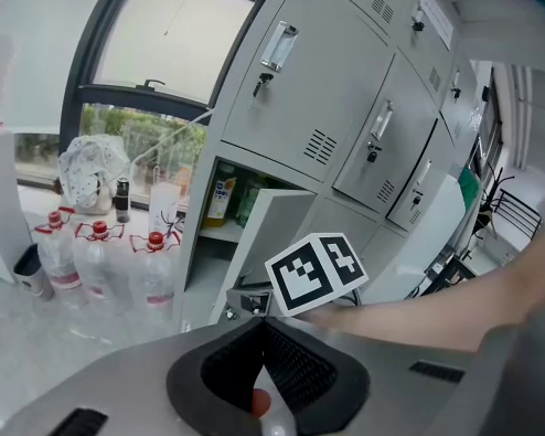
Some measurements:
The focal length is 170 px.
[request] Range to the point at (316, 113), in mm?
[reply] approx. 327 mm
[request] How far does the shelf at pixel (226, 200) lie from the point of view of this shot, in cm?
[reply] approx. 45 cm
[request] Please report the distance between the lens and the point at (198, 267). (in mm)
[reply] approx. 558 mm
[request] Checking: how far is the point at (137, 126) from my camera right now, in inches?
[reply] approx. 30 in
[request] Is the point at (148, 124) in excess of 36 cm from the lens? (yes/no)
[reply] yes
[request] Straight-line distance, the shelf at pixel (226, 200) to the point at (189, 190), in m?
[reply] approx. 0.78 m
